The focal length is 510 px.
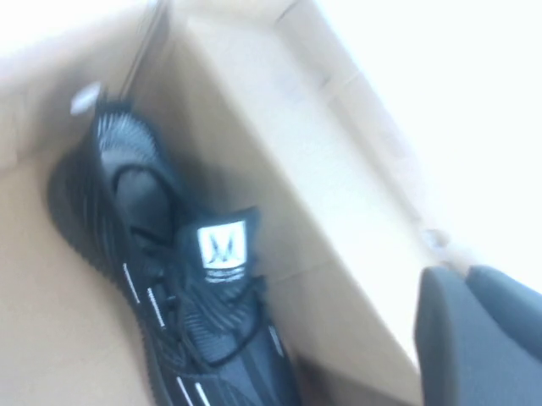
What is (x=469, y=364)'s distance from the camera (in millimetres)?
82

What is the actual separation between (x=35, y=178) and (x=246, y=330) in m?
0.186

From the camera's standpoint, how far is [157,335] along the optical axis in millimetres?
316

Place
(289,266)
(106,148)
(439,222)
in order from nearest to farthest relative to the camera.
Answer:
(106,148) → (289,266) → (439,222)

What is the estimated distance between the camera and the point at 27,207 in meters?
0.359

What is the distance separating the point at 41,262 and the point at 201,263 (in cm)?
13.0

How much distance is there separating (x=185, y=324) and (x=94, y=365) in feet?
0.277

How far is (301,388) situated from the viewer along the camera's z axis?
0.384 meters

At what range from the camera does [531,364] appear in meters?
0.084

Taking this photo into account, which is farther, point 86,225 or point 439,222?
point 439,222

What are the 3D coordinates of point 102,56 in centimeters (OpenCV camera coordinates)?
(-9.4, -8.9, 29.7)

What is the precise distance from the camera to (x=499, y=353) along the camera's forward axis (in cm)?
8.5

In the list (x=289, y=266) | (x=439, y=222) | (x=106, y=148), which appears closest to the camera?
(x=106, y=148)

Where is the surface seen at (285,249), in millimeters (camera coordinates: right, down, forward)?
(15, 27, 337)

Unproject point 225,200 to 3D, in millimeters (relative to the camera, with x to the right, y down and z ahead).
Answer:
(-27, -6, 358)

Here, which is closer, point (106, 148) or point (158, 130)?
point (106, 148)

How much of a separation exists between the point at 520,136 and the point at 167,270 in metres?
0.326

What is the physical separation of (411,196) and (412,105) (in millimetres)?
87

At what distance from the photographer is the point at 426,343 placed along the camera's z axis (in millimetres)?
112

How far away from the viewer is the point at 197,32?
0.309 m

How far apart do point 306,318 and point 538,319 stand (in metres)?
0.274

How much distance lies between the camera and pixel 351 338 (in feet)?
1.096

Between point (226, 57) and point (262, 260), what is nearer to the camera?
point (226, 57)
